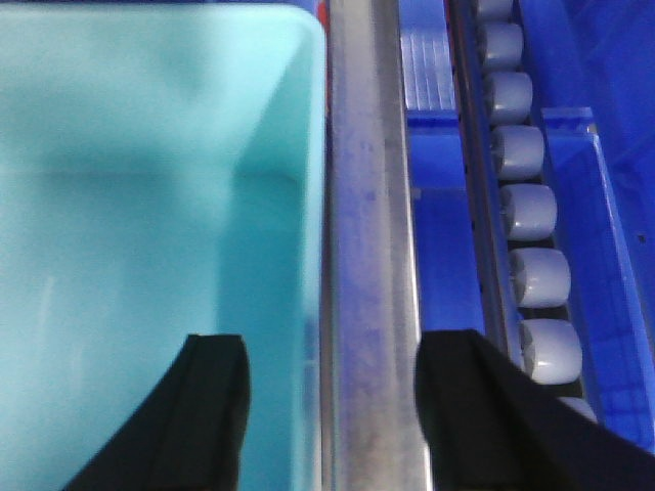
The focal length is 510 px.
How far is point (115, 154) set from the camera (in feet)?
0.754

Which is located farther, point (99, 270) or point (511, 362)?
point (99, 270)

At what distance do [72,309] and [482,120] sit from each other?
0.235m

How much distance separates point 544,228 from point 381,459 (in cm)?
13.9

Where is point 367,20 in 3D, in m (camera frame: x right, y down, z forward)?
(0.020, -0.108, 0.263)

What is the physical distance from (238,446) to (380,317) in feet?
0.395

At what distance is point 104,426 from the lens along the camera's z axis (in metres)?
0.223

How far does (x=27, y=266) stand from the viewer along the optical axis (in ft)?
0.771

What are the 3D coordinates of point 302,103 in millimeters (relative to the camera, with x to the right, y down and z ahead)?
(-10, -49, 197)

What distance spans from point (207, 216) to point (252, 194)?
25mm

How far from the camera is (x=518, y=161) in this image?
26.9 cm

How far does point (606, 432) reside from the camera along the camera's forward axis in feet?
0.245

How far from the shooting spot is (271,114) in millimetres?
205

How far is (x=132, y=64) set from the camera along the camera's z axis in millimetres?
185

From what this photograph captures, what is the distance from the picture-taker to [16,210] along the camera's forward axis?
0.769ft

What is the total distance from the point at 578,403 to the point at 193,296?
0.605ft

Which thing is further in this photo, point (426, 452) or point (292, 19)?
point (426, 452)

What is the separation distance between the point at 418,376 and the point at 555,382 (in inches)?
5.95

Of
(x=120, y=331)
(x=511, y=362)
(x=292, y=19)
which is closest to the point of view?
(x=511, y=362)

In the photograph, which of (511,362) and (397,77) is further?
(397,77)

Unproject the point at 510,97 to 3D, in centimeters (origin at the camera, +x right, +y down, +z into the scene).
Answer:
(10.1, -7.3, 28.4)

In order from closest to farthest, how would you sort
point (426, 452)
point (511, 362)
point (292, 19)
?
1. point (511, 362)
2. point (292, 19)
3. point (426, 452)

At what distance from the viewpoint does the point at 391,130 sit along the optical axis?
0.792ft
